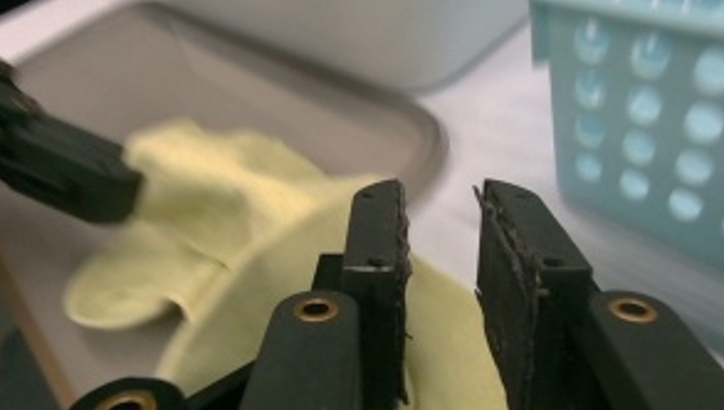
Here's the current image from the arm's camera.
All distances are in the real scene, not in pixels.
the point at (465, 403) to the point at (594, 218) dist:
8.5 centimetres.
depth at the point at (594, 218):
17.6 centimetres.
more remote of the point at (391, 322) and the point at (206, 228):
The point at (206, 228).
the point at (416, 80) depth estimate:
24.0 centimetres.
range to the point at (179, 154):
17.9 centimetres.
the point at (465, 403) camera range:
12.6 centimetres.
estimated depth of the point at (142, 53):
35.0 centimetres.
